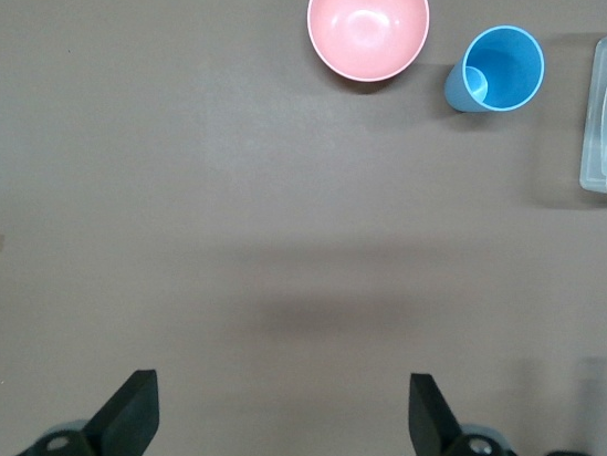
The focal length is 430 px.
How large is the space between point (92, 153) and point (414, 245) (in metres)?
0.424

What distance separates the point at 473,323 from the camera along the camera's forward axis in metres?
0.560

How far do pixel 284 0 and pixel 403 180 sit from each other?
26.3 cm

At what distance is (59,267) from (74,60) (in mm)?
261

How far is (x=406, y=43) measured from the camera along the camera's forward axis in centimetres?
48.6

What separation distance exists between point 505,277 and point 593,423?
0.247m

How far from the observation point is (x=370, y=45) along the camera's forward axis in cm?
50.7

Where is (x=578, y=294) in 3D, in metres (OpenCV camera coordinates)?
(0.366, 0.089, 0.553)

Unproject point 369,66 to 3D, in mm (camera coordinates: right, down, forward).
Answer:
(79, -191, 503)

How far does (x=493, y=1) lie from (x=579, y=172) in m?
0.239

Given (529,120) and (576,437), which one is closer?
(529,120)

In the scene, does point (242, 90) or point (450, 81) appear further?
point (242, 90)

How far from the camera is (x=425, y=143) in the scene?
533 millimetres

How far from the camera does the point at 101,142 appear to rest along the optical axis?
21.26 inches

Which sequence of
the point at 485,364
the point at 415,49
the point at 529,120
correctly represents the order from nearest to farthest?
the point at 415,49 < the point at 529,120 < the point at 485,364

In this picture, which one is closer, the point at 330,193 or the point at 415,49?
the point at 415,49

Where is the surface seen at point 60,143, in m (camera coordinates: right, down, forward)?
(-0.304, -0.106, 0.541)

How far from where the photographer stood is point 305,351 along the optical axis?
1.869 feet

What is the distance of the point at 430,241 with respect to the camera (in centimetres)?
54.8

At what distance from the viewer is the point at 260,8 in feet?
1.694

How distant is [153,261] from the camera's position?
1.830ft

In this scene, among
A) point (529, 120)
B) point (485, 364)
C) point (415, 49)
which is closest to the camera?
point (415, 49)

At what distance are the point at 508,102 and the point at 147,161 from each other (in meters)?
0.431
